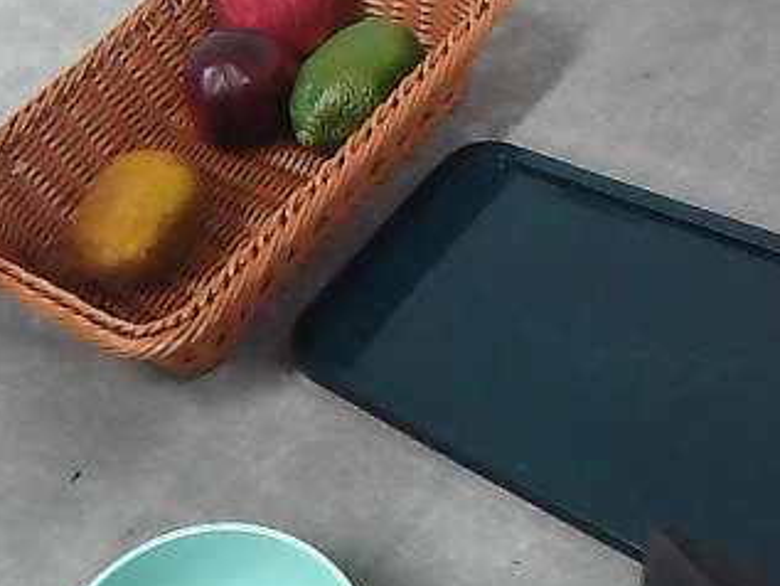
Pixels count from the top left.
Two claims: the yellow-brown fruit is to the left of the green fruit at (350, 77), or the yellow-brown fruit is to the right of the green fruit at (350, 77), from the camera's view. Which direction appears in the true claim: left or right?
left
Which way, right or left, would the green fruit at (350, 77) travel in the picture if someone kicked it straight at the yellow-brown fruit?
left
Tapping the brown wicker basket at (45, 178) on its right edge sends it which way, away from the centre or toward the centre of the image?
away from the centre
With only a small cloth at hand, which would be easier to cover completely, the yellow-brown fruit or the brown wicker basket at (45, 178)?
the yellow-brown fruit
